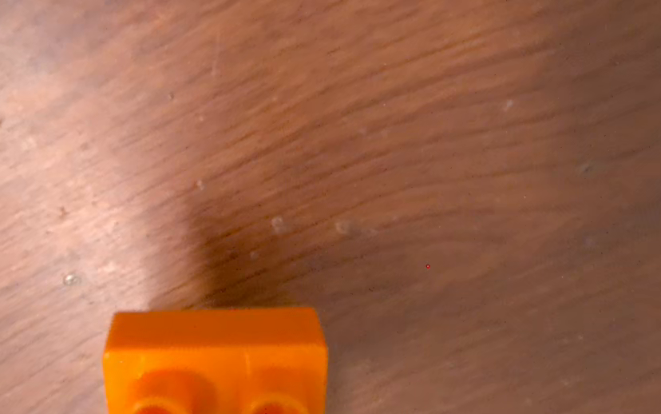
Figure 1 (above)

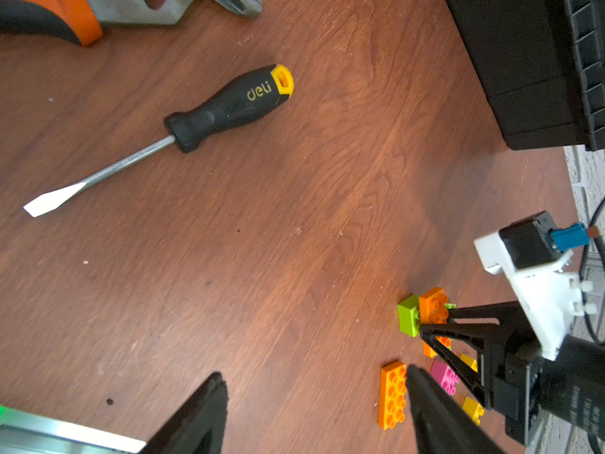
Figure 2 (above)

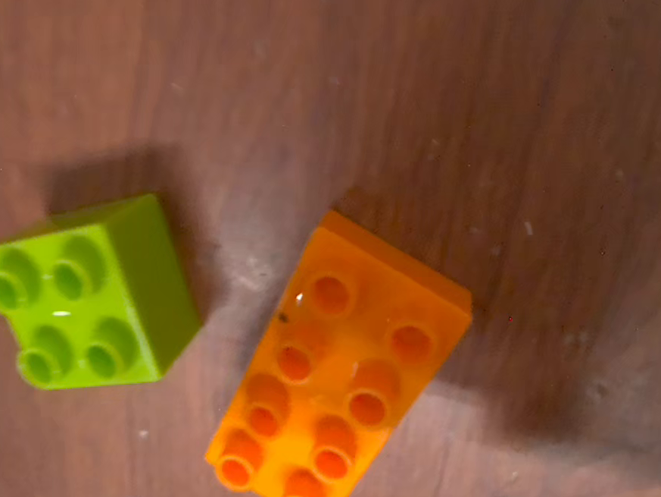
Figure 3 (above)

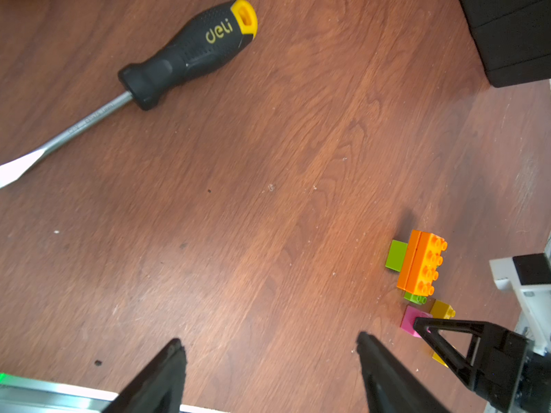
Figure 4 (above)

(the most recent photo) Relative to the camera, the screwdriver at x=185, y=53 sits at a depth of 0.13 meters.
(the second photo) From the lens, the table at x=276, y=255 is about 0.21 meters away.
